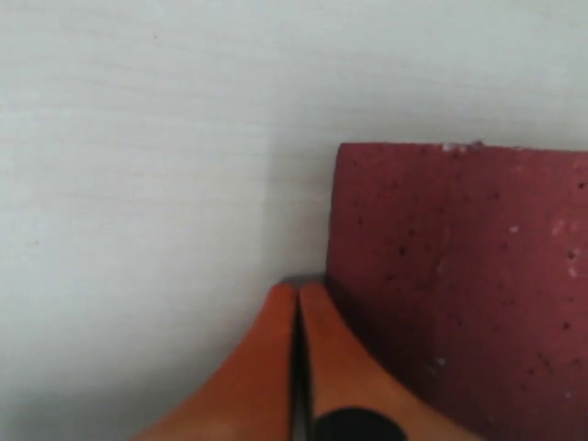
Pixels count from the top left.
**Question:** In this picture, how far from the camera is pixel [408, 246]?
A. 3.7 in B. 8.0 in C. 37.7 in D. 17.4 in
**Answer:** A

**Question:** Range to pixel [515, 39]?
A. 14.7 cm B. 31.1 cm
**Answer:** A

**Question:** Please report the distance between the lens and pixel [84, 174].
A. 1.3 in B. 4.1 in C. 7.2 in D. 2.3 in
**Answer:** B

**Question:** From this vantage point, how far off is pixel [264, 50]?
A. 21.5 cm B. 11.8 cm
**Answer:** B

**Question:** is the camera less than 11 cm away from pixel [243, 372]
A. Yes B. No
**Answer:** A

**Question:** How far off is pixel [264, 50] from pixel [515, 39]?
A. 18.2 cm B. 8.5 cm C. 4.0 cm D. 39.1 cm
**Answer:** B

